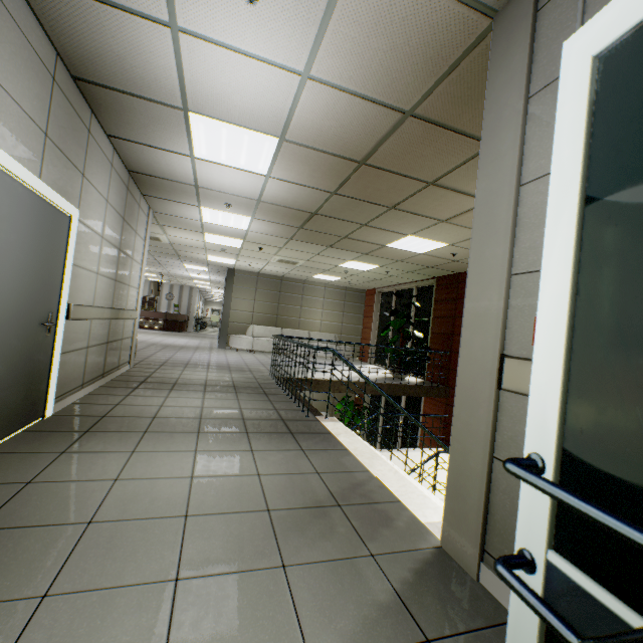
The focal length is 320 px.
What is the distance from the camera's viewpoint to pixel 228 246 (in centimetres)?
925

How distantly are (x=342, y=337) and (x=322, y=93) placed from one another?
39.8ft

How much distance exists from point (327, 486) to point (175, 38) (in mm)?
3650

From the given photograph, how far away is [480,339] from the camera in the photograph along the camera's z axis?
6.02 feet

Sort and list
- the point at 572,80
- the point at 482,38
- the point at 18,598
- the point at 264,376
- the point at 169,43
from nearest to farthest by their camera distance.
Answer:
the point at 572,80 < the point at 18,598 < the point at 482,38 < the point at 169,43 < the point at 264,376

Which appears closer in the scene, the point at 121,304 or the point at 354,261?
the point at 121,304

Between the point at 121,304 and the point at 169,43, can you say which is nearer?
the point at 169,43

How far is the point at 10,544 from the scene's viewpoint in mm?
1573

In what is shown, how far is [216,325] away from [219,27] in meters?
41.1

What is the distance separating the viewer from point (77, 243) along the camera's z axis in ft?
11.7

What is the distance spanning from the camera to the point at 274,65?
2613 mm

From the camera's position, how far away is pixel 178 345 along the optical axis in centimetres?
1249

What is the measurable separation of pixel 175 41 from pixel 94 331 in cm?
358

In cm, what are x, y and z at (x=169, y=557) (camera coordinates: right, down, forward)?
(-76, 118, 161)

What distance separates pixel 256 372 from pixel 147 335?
10.5 metres

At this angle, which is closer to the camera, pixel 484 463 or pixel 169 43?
pixel 484 463

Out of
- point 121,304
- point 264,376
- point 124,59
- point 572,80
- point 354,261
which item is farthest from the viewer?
point 354,261

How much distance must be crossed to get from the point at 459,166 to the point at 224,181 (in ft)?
10.8

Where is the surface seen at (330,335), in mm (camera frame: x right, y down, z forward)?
(380, 603, 14289)

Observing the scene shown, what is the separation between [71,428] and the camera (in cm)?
309

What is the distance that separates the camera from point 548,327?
74 cm

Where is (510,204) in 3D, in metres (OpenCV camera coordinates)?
(1.03, -0.64, 1.75)

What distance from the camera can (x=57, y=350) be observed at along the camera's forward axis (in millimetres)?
3354
